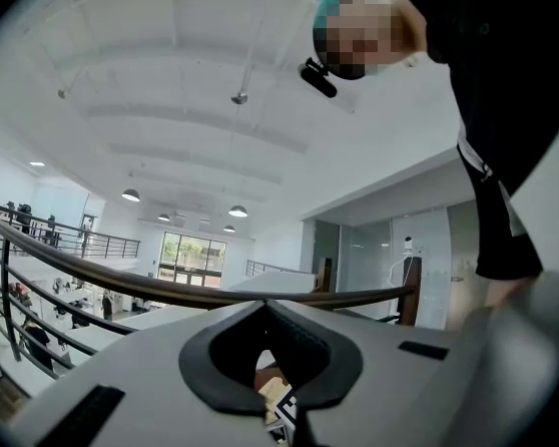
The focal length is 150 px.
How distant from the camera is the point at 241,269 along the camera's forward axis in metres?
6.257

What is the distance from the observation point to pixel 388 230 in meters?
3.167

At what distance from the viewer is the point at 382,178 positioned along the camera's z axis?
1.501m

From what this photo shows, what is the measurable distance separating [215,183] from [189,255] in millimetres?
3365

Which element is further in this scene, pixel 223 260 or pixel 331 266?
pixel 223 260

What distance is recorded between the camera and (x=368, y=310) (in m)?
3.087

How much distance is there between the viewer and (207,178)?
4.318m

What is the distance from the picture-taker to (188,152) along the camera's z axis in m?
3.377

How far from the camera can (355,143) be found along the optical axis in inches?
76.42

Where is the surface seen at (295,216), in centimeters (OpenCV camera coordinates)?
(34.8, -14.8, 337.5)

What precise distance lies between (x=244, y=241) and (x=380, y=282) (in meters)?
5.185

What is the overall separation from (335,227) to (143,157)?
574.5cm

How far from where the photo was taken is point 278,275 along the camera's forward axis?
2106mm

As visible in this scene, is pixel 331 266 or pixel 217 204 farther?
pixel 217 204

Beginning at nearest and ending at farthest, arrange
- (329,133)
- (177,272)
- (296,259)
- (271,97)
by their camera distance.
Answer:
(271,97) → (329,133) → (296,259) → (177,272)

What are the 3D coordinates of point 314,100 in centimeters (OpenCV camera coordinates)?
(58.3, -194.9, 202.7)

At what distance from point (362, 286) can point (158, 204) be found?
25.649 feet

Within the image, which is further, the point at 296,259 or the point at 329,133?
the point at 296,259

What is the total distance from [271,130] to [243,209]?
199.5 cm

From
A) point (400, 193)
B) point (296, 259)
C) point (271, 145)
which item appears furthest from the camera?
point (296, 259)

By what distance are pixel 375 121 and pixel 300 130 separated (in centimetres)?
147.1

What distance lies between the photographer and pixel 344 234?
405.2 centimetres

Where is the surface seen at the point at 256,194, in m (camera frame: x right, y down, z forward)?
(-0.780, -1.007, 5.186)
